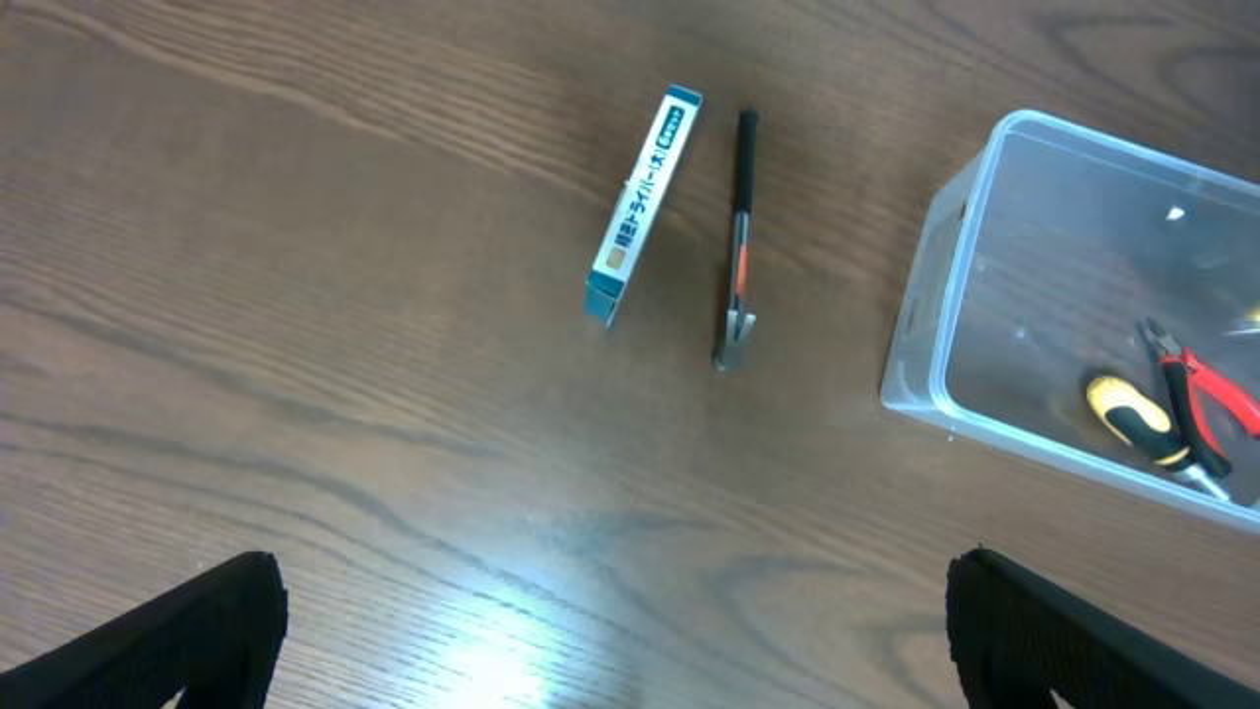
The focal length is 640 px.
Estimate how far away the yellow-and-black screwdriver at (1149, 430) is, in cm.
42.1
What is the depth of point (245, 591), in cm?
7.8
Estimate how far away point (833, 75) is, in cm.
46.8
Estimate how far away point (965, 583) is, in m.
0.09
